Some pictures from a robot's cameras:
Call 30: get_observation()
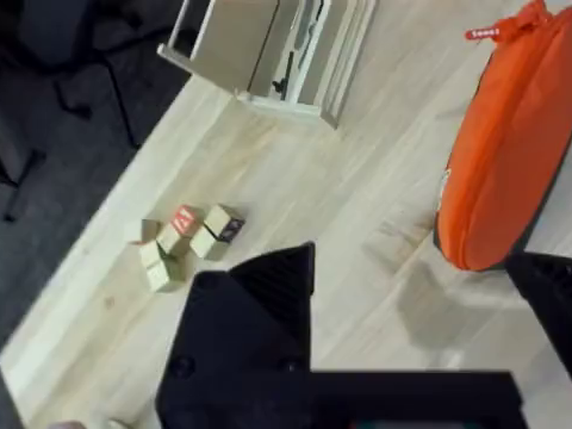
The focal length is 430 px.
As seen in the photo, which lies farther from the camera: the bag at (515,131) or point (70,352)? Point (70,352)
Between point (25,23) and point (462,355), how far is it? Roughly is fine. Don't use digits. One thousand nine hundred seven millimetres
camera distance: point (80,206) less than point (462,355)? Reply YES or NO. NO
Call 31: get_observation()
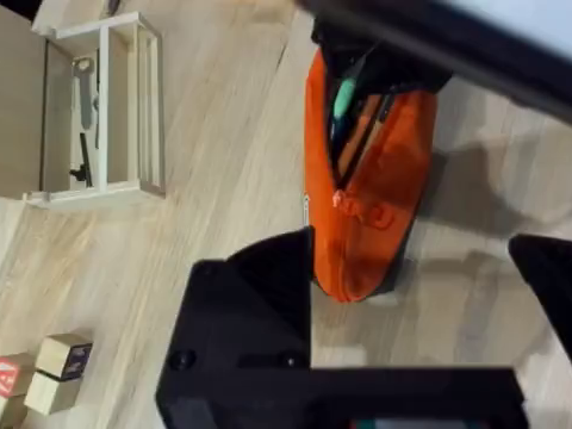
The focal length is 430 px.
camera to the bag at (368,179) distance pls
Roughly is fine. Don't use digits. Three hundred three millimetres
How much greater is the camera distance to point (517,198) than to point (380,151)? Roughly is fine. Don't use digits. Forty-seven millimetres
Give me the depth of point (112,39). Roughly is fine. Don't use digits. Four hundred fifty-four millimetres
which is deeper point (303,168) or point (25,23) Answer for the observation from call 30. Point (25,23)
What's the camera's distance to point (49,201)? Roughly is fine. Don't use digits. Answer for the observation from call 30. Two thousand one hundred ninety-four millimetres
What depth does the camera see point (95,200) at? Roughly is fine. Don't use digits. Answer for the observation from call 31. Four hundred thirty-three millimetres
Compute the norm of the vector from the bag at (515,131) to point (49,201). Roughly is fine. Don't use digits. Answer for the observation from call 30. Two thousand two hundred ninety-six millimetres
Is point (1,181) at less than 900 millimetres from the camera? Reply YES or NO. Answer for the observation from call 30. NO
